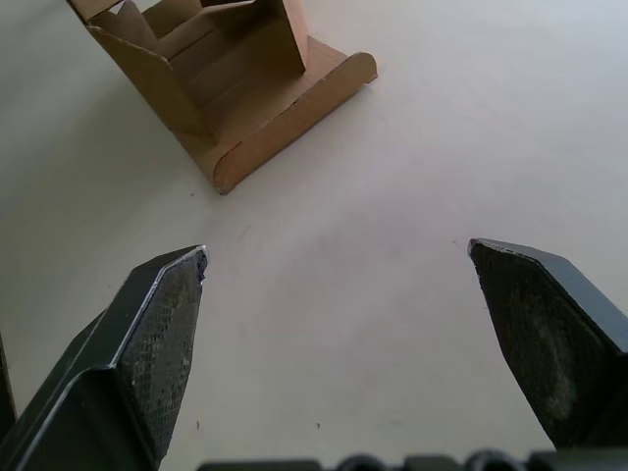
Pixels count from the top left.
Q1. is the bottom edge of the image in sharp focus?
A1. No, the dark parts along the bottom edge are blurry.

Q2. So how far away from us is the small cardboard box near column 211, row 73 in this picture (cm)? Reply in plain English.
A2. That's 22.0 centimeters.

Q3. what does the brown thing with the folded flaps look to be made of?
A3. It looks like it's made of cardboard.

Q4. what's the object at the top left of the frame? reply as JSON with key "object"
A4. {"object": "open box"}

